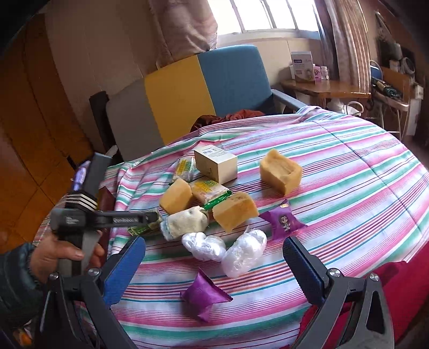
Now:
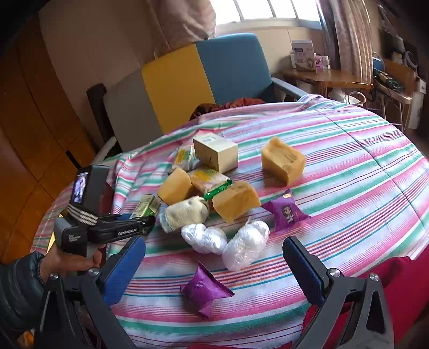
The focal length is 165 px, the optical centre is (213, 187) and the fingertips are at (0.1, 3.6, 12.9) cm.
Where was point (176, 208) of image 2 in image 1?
[177, 217]
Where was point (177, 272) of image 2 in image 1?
[177, 279]
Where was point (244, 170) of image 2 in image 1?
[243, 181]
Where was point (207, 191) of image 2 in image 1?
[207, 201]
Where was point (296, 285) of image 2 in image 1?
[293, 291]
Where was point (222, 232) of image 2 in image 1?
[221, 241]
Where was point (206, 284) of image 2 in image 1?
[205, 289]
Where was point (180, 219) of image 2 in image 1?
[181, 228]
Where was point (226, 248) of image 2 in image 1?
[226, 255]
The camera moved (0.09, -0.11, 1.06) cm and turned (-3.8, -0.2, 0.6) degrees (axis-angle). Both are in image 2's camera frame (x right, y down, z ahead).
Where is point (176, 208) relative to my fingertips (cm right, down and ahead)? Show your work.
Match in image 1: (177, 217)
Lens distortion: small
With the camera's turn undone = (177, 217) rotated by (3.8, 0.2, -0.6) degrees = (178, 206)
Shift in x = 178 − 176 = 2 px, too small to triangulate
Estimated depth ≈ 24.1 cm
Right of the camera = (x − centre x) × depth / focal length = (176 − 213) × 24.1 / 165 = -5.4 cm
Down from the camera = (y − centre y) × depth / focal length = (208 − 187) × 24.1 / 165 = 3.1 cm
Offset = (right, down, depth) − fingertips = (-5.4, 3.1, 24.1) − (0.1, 3.6, 12.9) = (-5.5, -0.5, 11.2) cm
Between the fingers? no
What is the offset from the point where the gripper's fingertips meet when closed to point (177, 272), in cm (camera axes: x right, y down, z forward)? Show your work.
Match in image 1: (177, 279)
Lens distortion: too large to triangulate
Estimated depth ≈ 21.3 cm
Right of the camera ≈ -5.2 cm
Down from the camera ≈ 12.3 cm
Offset = (right, down, depth) − fingertips = (-5.2, 12.3, 21.3) − (0.1, 3.6, 12.9) = (-5.3, 8.7, 8.4) cm
Between the fingers? no
